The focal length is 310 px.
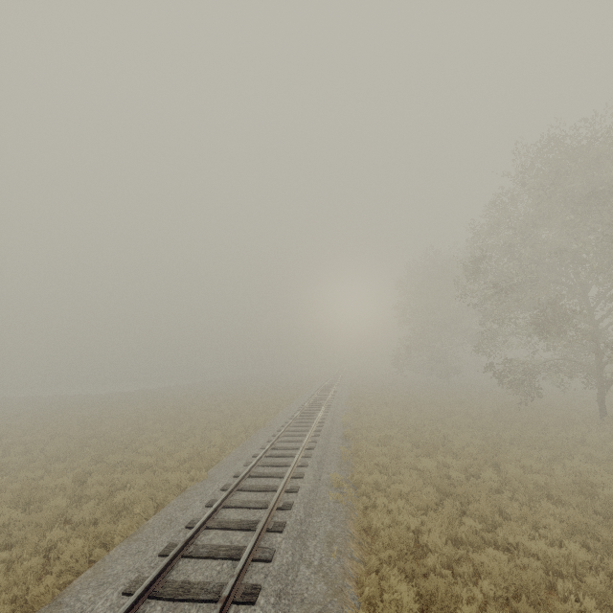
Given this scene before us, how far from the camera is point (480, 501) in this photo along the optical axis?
8.86 meters

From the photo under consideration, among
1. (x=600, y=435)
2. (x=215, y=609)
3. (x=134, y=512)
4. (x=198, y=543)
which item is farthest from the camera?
(x=600, y=435)

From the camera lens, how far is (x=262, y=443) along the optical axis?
48.9ft

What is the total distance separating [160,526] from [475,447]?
1297 cm

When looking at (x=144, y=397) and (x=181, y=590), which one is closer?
(x=181, y=590)

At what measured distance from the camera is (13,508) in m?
10.0

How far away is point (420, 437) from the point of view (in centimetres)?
1538

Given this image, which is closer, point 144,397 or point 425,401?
point 425,401

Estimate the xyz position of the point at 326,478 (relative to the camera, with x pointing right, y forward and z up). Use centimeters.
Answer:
(70, 1088, -610)

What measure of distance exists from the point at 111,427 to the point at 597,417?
31.9 m

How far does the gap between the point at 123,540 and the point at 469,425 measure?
18.1 metres

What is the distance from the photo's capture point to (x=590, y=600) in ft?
18.5

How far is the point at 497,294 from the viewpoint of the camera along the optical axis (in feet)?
57.6

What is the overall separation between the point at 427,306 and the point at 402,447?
28.0 m

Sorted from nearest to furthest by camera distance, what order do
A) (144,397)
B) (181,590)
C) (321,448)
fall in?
(181,590) < (321,448) < (144,397)

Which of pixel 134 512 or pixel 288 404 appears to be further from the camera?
pixel 288 404

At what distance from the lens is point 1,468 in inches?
529

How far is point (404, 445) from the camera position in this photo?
581 inches

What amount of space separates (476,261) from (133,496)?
20.4 metres

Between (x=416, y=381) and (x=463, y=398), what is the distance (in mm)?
17645

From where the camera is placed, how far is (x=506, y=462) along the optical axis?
12.4 meters

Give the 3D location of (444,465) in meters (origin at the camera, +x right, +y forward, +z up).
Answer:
(5.69, 12.59, -6.55)
